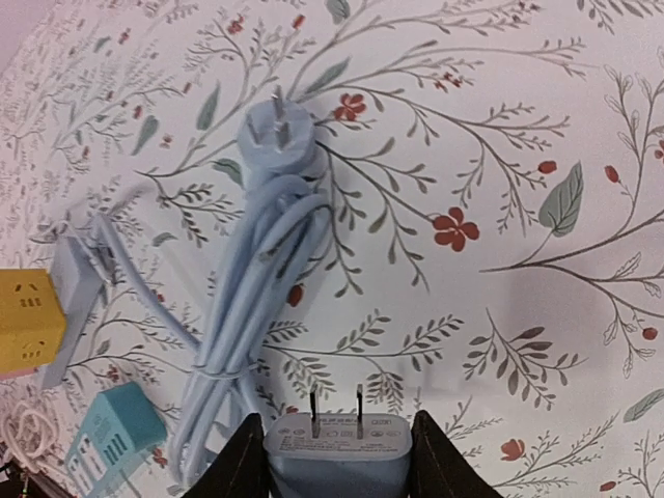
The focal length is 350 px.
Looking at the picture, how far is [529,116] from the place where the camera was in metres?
0.130

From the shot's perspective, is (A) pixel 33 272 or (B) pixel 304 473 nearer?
(B) pixel 304 473

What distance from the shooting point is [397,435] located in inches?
3.19

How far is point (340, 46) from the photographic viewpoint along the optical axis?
6.44 inches

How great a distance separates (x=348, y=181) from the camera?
160mm

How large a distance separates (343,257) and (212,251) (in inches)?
3.02

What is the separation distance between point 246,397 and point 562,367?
0.142 m

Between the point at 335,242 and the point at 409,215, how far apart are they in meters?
0.036

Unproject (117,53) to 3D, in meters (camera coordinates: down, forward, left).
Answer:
(-0.172, 0.242, 0.192)

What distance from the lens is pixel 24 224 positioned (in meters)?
0.304

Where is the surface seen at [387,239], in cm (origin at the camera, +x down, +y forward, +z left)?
(-0.3, 15.3, -2.3)

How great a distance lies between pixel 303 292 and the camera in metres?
0.167

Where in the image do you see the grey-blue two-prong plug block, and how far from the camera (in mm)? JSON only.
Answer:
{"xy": [337, 447], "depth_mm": 77}

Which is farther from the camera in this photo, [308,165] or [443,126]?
[308,165]

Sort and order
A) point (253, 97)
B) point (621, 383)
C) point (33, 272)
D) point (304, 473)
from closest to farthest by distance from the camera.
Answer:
point (304, 473), point (621, 383), point (253, 97), point (33, 272)

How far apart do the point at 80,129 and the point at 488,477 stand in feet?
1.295

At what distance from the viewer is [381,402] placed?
0.151m

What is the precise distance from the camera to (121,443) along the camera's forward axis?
0.591 feet
